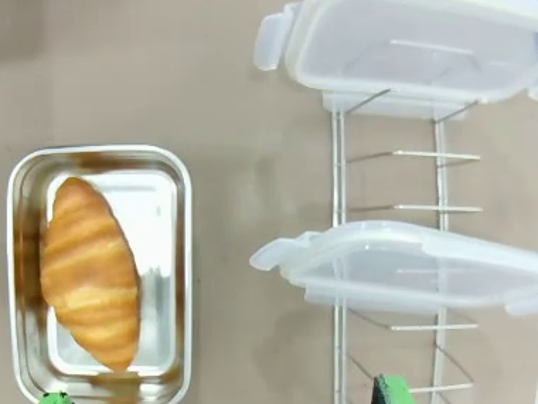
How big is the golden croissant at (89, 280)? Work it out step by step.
Actual span ≈ 12.4 cm
Opposite edges: (89, 184), (89, 353)
Span in pixels = 353 - 184 = 169 px
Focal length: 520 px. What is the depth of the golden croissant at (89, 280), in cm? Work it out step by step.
Distance = focal length × actual span / span in pixels = 520 × 12.4 / 169 = 38.2 cm
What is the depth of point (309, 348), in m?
0.412
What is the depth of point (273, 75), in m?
0.384
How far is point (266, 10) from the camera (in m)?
0.376
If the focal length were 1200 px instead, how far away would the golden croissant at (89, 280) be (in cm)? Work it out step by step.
Distance = focal length × actual span / span in pixels = 1200 × 12.4 / 169 = 88.0 cm
